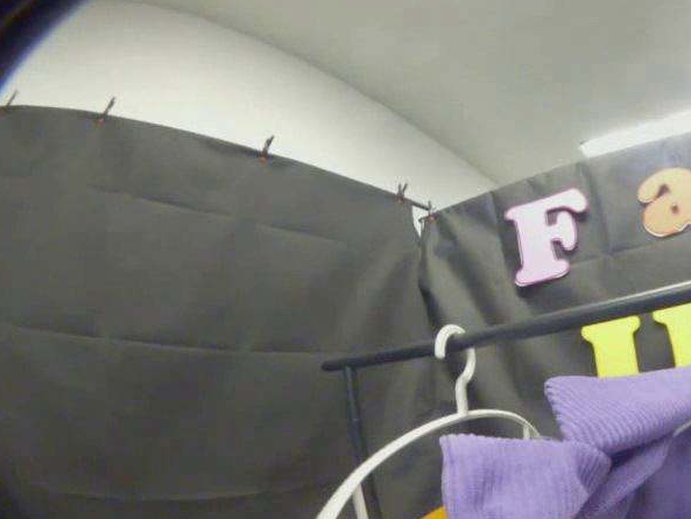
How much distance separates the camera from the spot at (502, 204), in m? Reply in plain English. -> Along the camera's viewing axis, the spot at (502, 204) is 1.28 m out.
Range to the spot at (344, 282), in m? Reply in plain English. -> The spot at (344, 282) lies at roughly 1.21 m from the camera.
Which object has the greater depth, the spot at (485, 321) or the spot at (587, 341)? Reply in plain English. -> Between the spot at (587, 341) and the spot at (485, 321), the one that lies farther from the camera is the spot at (485, 321).
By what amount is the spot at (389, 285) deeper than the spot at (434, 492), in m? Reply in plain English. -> Depth-wise, the spot at (389, 285) exceeds the spot at (434, 492) by 0.38 m.
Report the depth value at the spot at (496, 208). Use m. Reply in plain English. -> The estimated depth of the spot at (496, 208) from the camera is 1.29 m.
